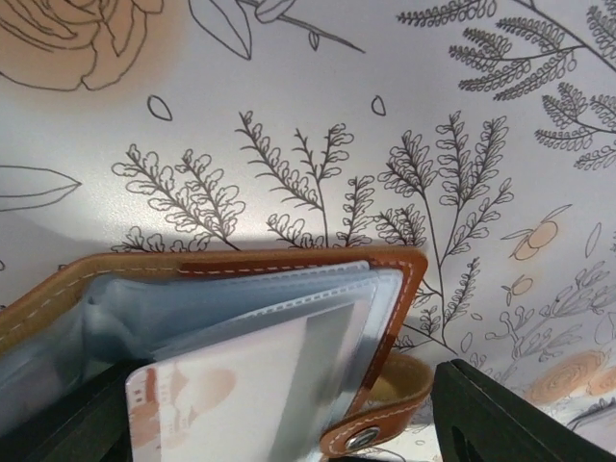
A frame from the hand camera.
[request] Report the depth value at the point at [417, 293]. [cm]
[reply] 11.3
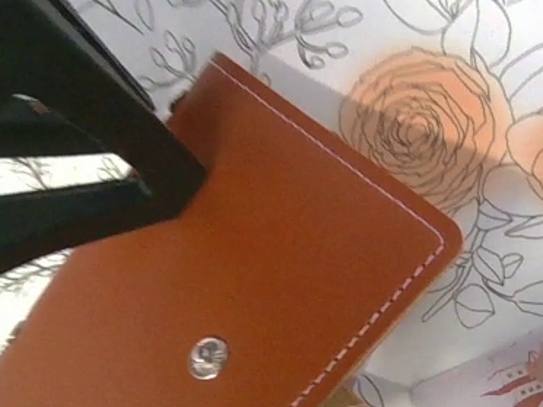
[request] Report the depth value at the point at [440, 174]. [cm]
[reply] 14.3
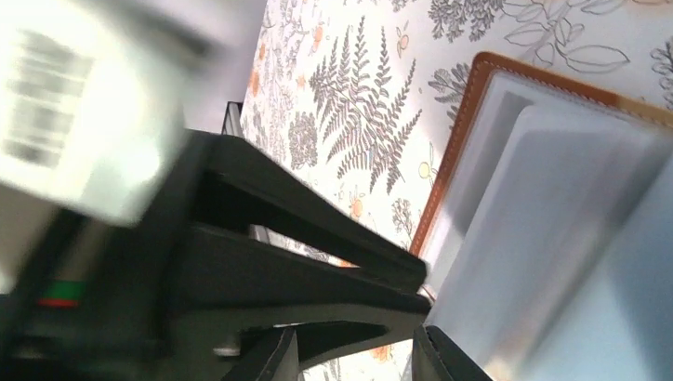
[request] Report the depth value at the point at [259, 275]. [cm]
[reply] 9.4
